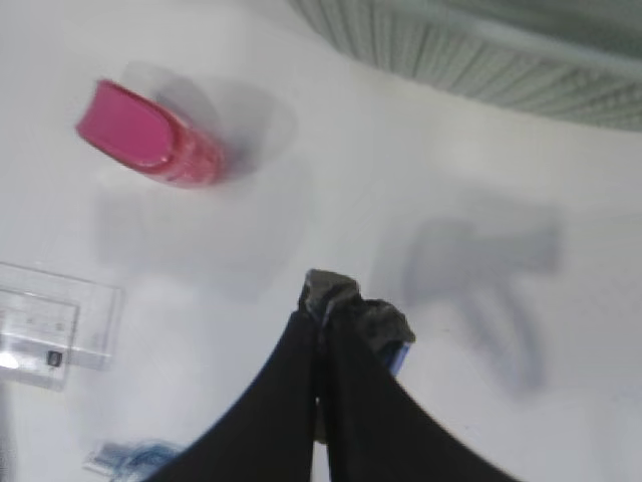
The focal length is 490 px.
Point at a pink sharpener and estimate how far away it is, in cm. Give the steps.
Position in the image: (127, 126)
Endpoints: (138, 172), (169, 111)
Apparent size = √((169 - 138)² + (172 - 111)²) = 68 px
Real size ≈ 1.8 cm
Depth = focal length · real size / apparent size = 490 · 1.8 / 68 = 13.0 cm
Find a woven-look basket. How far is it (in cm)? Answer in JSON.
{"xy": [560, 59], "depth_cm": 8.3}
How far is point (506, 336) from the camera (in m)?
0.16
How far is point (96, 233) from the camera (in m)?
0.17
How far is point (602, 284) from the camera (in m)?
0.16
